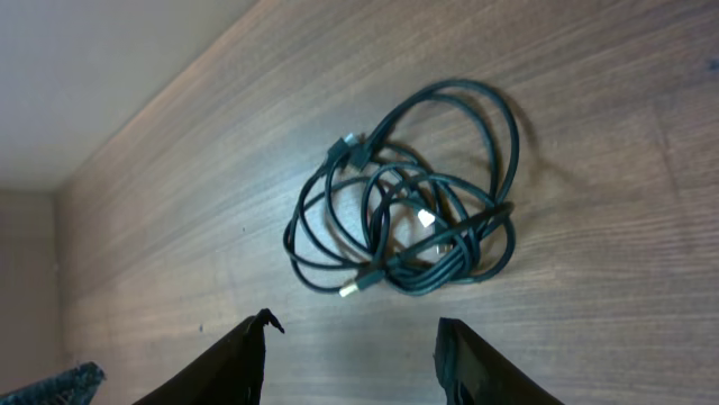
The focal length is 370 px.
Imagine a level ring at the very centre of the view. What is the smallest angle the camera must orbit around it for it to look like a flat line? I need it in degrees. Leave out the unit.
55

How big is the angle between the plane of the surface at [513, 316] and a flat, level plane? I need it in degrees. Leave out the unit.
0

